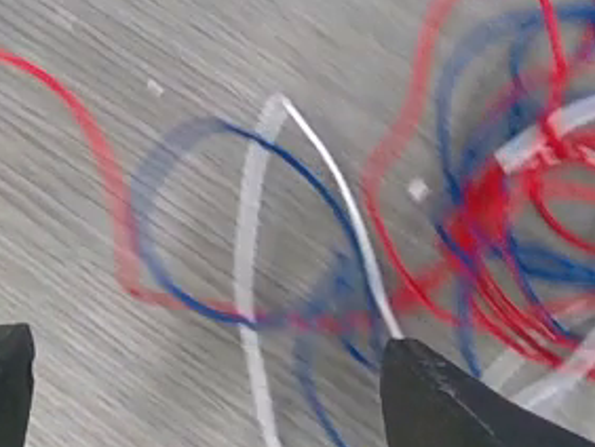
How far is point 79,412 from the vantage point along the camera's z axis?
0.24 m

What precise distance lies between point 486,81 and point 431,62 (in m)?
0.02

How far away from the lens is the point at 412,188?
0.23 m

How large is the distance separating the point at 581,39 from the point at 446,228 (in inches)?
2.43

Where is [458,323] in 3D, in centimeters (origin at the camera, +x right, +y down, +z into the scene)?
(4.4, 2.8, 23.2)

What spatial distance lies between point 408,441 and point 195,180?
12.5 centimetres

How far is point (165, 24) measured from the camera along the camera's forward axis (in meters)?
0.24

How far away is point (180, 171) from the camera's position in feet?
0.78

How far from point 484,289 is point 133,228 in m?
0.10

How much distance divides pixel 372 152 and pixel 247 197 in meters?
0.04

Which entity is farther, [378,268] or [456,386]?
[378,268]

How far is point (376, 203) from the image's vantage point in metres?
0.23

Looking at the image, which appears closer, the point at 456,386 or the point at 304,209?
the point at 456,386

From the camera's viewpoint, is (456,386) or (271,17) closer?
(456,386)

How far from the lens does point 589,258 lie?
0.23m

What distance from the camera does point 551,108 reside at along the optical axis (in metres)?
0.23

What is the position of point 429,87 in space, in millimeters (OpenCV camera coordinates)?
(36, -37, 234)

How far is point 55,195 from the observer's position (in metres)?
0.24

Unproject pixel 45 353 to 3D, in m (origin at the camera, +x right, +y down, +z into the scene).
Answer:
(-0.076, 0.039, 0.241)

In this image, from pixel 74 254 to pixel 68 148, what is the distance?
3.1 centimetres

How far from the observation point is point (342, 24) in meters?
0.24
